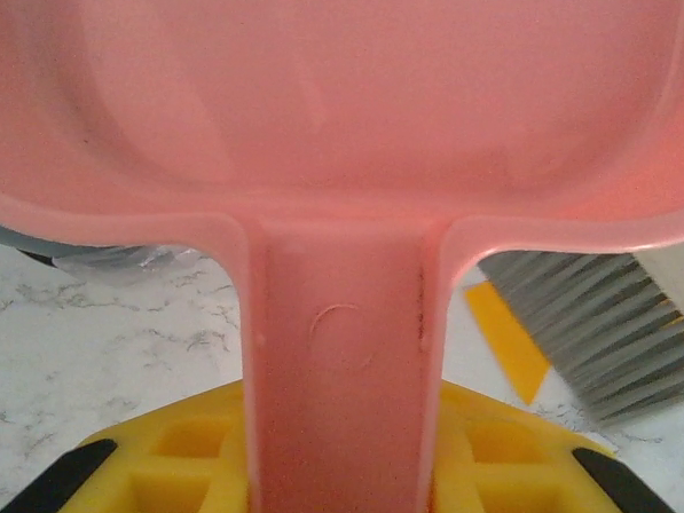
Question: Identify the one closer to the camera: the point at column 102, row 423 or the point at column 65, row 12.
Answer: the point at column 65, row 12

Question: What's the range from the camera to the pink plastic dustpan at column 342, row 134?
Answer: 3.5 in

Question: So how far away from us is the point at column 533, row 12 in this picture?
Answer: 3.2 in

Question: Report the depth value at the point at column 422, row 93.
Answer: 3.4 in

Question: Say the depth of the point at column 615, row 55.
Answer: 3.2 in

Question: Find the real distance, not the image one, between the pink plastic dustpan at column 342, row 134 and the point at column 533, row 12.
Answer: 1.6 in

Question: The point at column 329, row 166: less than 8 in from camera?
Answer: yes

